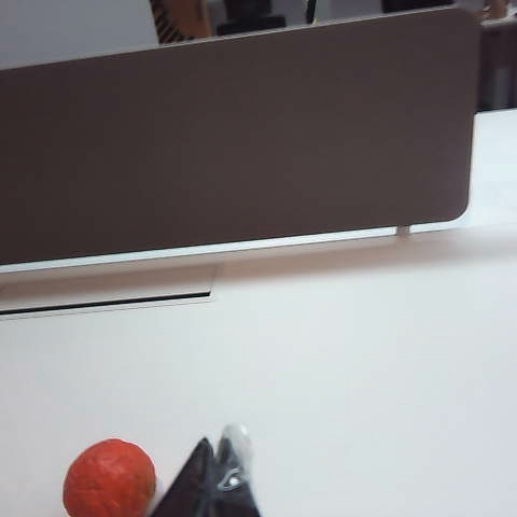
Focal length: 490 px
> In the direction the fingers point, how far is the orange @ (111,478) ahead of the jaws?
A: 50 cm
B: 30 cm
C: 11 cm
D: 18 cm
D
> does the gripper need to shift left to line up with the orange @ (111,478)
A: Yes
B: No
A
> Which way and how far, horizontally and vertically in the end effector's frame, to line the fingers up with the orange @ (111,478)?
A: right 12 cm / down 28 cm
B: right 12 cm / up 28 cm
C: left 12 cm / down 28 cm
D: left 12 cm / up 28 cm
C
